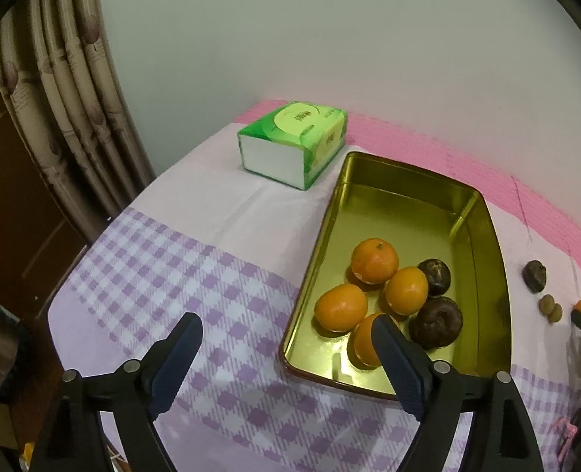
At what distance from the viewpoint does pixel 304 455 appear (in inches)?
4.81

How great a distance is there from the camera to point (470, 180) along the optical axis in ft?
1.052

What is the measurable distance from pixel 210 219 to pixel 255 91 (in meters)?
0.408

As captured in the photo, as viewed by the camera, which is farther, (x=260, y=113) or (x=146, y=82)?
(x=146, y=82)

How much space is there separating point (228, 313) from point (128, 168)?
3.339ft

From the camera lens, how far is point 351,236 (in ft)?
0.800

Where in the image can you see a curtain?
[62, 92]

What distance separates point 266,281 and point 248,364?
0.074 metres

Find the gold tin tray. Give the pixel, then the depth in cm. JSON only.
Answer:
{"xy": [411, 191], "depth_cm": 27.3}

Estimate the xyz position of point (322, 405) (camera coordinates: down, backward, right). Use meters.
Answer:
(0.124, -0.148, 0.024)

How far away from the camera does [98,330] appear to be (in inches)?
6.98

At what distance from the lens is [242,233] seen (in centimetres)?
24.9

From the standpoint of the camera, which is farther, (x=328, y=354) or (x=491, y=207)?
(x=491, y=207)

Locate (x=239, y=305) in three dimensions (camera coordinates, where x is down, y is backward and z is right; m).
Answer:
(0.058, -0.196, -0.042)

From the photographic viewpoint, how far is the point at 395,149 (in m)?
0.363

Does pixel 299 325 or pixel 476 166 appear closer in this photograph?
pixel 299 325

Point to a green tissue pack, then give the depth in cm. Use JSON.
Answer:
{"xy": [292, 143], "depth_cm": 25.4}

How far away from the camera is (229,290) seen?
0.206 meters

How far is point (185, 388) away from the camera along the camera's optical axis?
0.488 feet

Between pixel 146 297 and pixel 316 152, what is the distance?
0.242 meters
